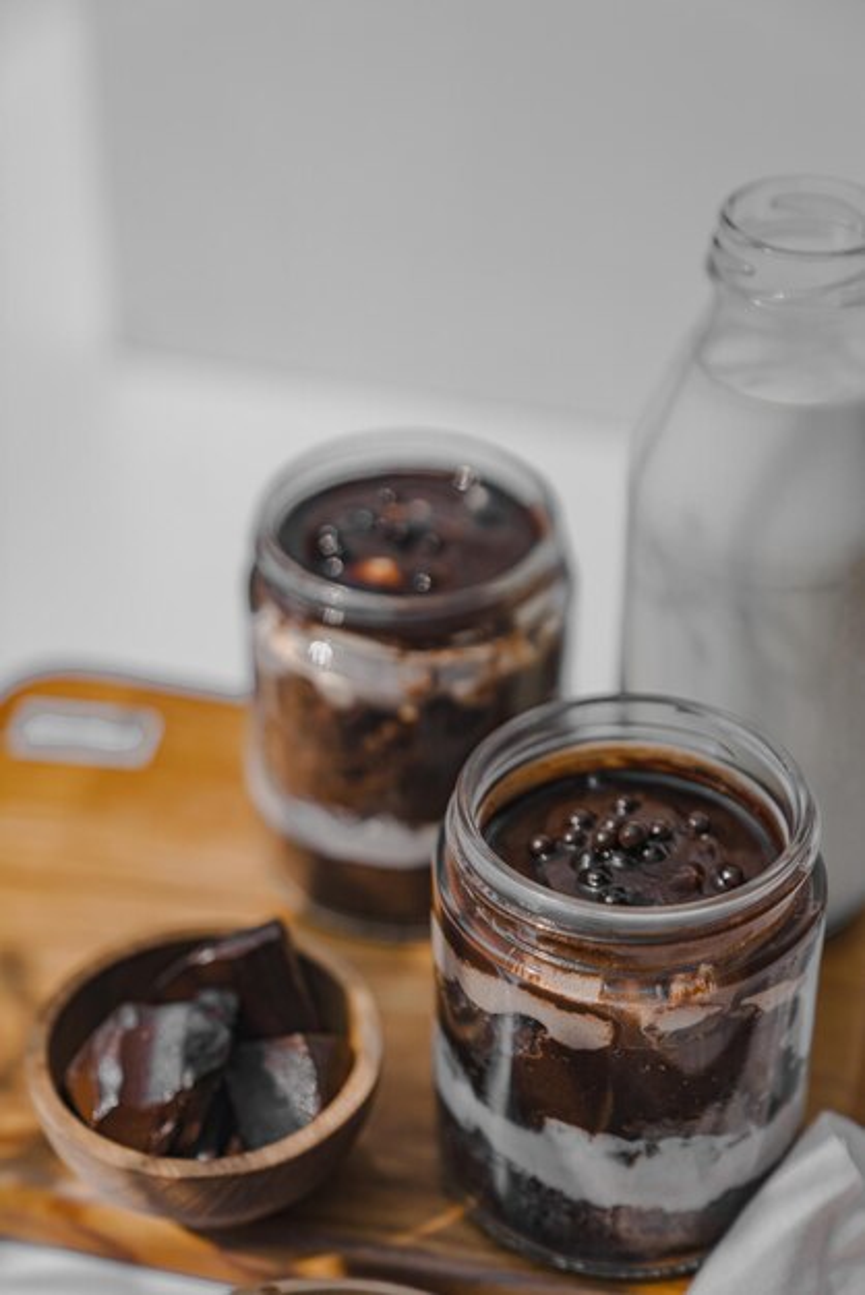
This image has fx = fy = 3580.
### Ignore everything else; how wide is the chocolate dessert in jar at [623, 977]?
2.9 inches.

### Planning a pinch grasp: is the wooden bowl narrower than the 1 inch finger gap?
No.

### I need the length of the jar rim at [661, 723].
2.8 inches.

### Find the distance between the jar rim at [661, 723] and the camera.
28.7 inches.

